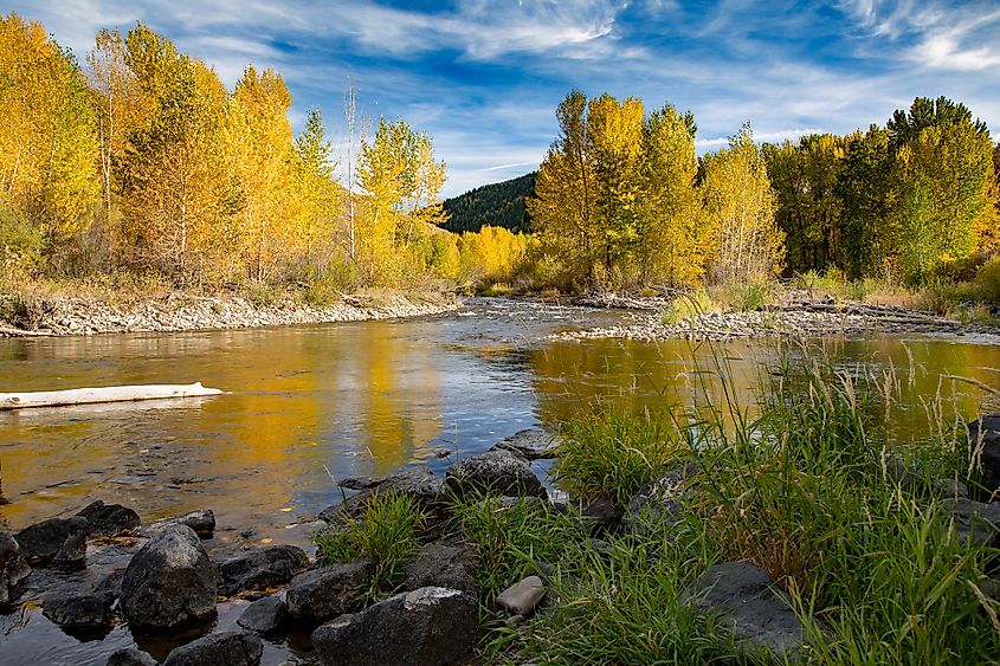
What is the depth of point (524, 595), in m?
3.65
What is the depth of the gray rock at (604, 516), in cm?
488.3
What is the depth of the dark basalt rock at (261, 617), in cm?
400.4
